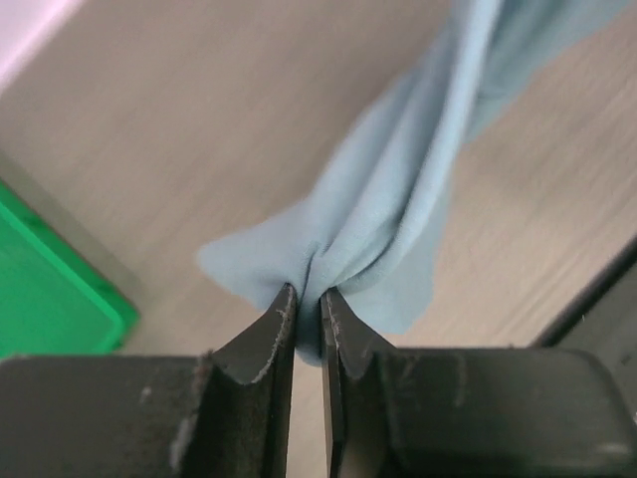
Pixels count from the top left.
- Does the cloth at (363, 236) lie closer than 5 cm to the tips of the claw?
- Yes.
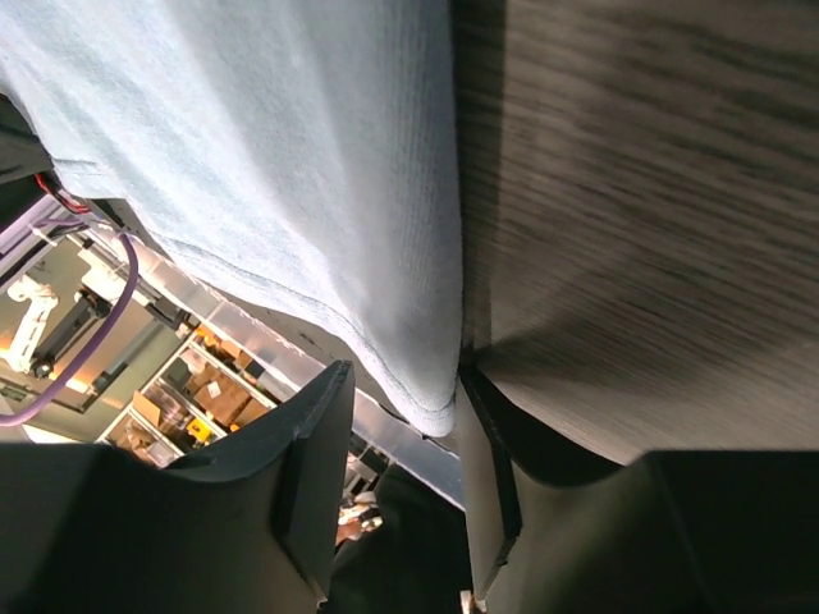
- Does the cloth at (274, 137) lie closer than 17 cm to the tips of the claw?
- Yes.
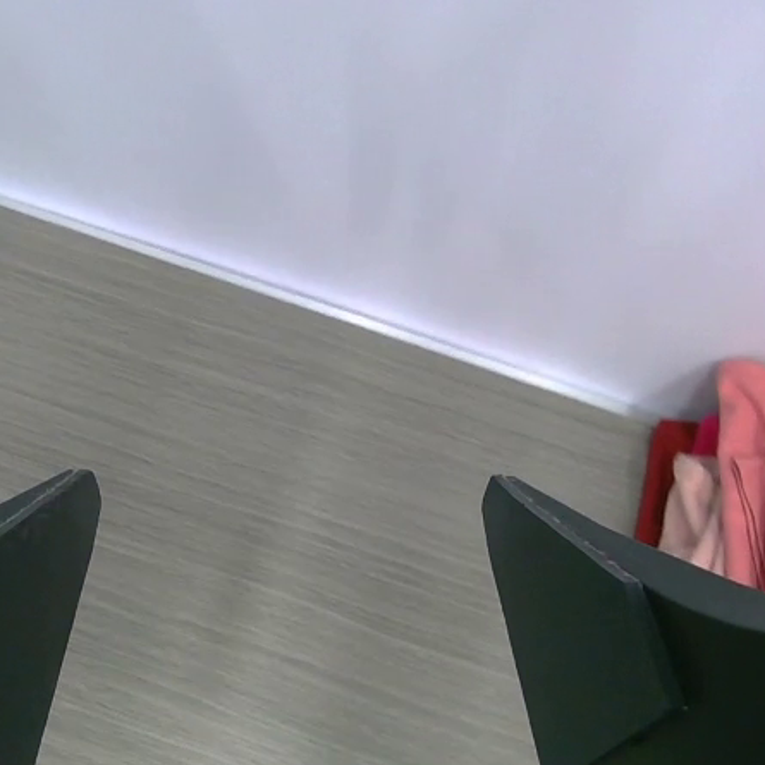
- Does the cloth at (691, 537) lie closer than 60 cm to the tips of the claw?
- Yes.
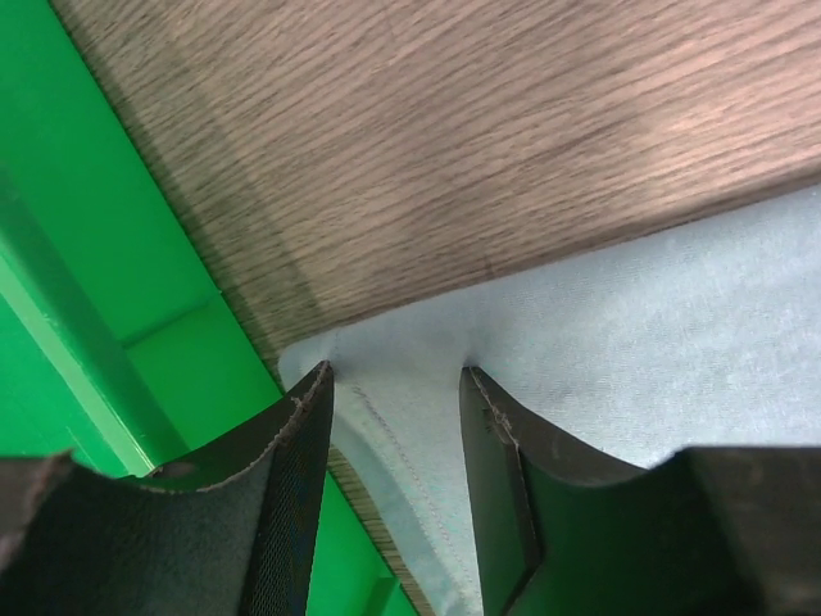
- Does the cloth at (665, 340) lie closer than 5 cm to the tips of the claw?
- No.
